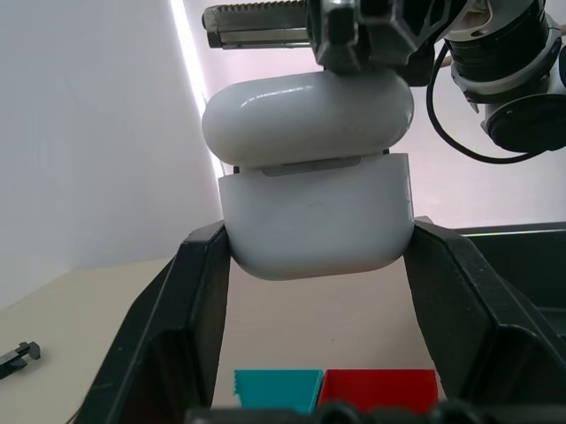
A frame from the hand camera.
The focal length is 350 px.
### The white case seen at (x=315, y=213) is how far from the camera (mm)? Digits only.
86

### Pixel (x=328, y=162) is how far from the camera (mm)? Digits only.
85

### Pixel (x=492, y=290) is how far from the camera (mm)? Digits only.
62

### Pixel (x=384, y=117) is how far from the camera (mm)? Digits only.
77

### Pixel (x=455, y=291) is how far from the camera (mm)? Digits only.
68

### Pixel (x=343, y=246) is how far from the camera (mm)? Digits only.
86

